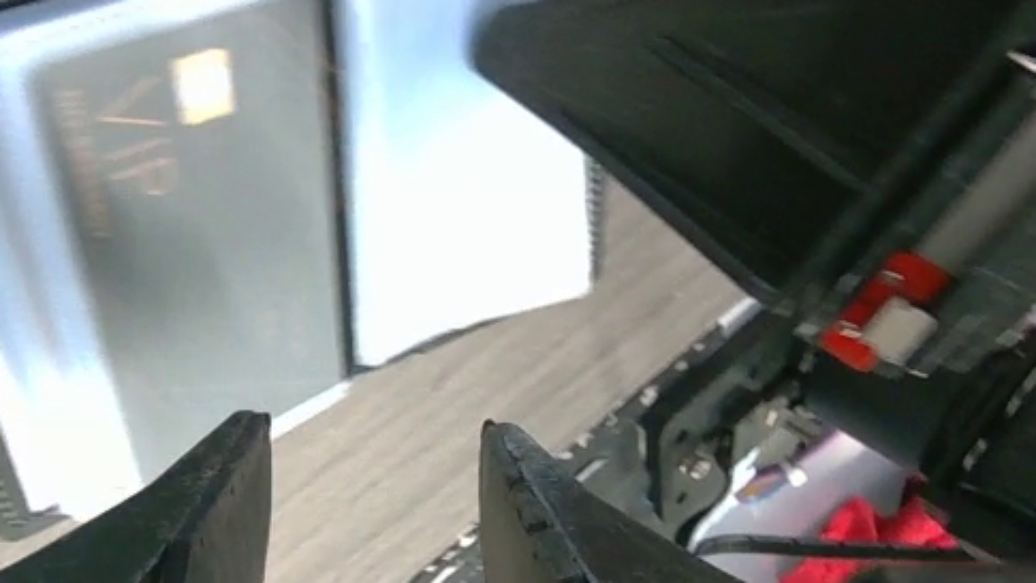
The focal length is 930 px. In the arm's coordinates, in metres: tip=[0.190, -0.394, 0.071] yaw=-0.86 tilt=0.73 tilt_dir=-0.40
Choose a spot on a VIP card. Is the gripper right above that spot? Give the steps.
VIP card: at (199, 210)
Spot straight below the gripper: (236, 321)
Gap right in the image ≈ -0.005 m
Gap up in the image ≈ 0.025 m
Image right, in the arm's axes = (cos(yaw), sin(yaw)) = (cos(-0.86), sin(-0.86)) = (0.652, -0.758)
Image up, in the arm's axes = (-sin(yaw), cos(yaw)) = (0.758, 0.652)
Move = gap right × image right + gap up × image up = -0.005 × (0.652, -0.758) + 0.025 × (0.758, 0.652) = (0.016, 0.020) m
New position = tip + move = (0.190, -0.394) + (0.016, 0.020) = (0.206, -0.374) m
Length of the move = √(0.016² + 0.020²) = 0.026 m
Lined up (within 0.02 m)? 0.026 ≥ 0.02, so no
